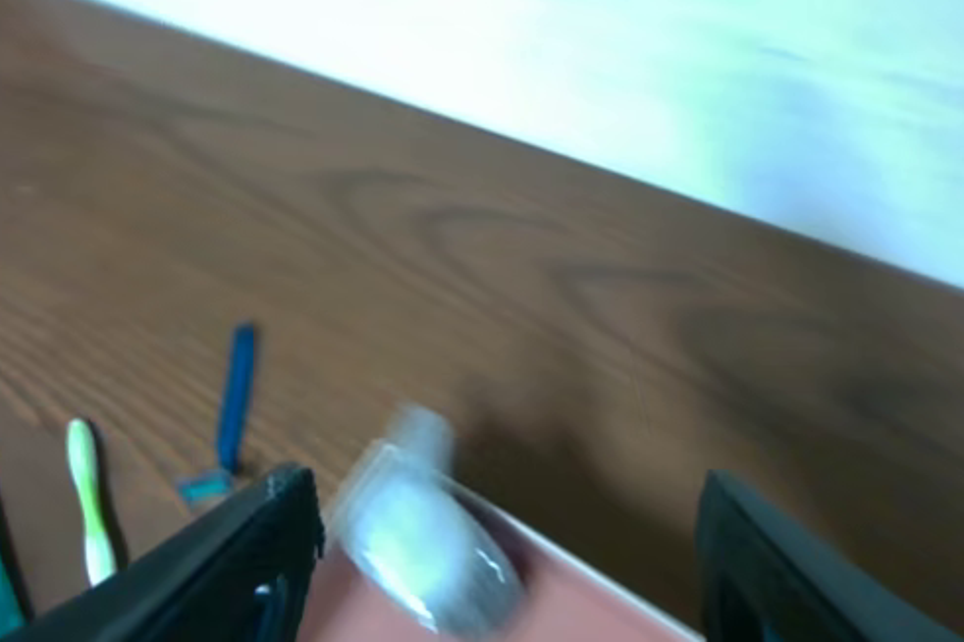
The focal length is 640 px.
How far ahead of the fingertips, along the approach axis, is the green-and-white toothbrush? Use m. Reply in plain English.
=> I'd say 0.233 metres.
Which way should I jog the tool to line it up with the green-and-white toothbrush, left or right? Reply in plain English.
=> Confirmed: left.
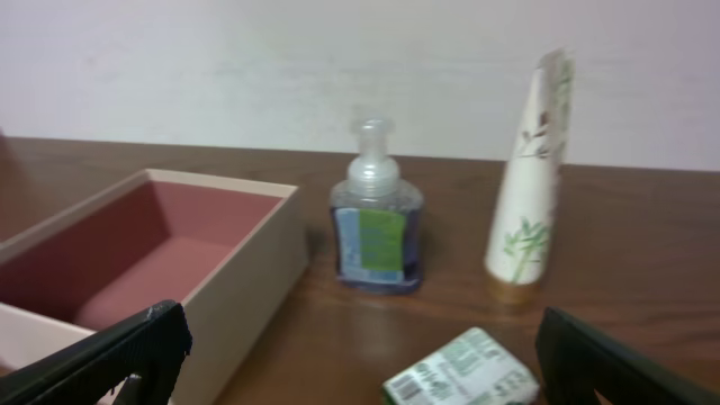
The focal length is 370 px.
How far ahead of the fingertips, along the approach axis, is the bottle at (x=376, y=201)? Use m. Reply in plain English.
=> I'd say 0.196 metres.
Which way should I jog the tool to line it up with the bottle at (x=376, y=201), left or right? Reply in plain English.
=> Confirmed: right.
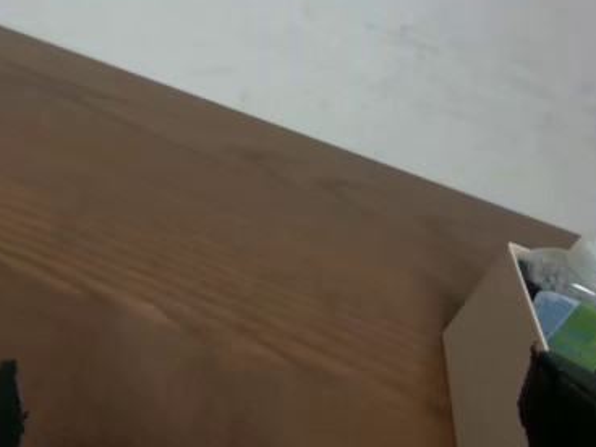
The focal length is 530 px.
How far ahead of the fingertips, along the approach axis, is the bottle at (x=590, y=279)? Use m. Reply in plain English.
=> I'd say 0.177 metres.
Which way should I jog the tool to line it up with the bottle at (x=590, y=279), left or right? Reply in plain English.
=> Confirmed: right.
